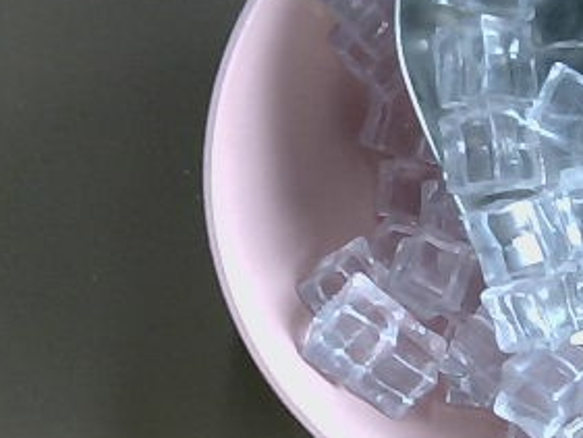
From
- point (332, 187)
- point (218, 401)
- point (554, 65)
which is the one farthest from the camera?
point (218, 401)

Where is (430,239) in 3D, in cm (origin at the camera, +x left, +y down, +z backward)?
(-4.3, 0.6, -29.8)

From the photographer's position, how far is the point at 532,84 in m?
0.264

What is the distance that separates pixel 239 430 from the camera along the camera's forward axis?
0.361 metres

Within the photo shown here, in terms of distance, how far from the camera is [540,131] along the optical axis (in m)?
0.261

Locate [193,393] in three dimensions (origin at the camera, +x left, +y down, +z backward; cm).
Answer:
(3.6, 6.6, -36.5)

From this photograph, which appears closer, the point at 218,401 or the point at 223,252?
the point at 223,252

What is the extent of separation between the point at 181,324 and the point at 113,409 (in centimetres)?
4.1

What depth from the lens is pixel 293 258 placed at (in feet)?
1.000

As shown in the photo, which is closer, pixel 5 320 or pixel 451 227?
pixel 451 227

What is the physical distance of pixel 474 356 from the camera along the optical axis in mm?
286

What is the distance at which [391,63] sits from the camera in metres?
0.298

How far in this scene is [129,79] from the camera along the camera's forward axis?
374 mm

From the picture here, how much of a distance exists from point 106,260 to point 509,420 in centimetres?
17.0

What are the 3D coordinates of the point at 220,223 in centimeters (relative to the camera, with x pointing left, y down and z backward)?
(1.9, 0.1, -26.8)

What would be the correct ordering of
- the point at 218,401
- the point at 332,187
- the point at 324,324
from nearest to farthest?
the point at 324,324
the point at 332,187
the point at 218,401

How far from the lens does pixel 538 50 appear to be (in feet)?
0.877

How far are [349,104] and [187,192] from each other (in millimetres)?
76

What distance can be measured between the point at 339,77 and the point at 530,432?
5.16 inches

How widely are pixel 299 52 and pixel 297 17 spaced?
1.3cm

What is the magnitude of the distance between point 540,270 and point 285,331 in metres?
0.077

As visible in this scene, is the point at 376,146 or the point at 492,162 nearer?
the point at 492,162

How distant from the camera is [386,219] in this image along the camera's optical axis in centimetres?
33.3
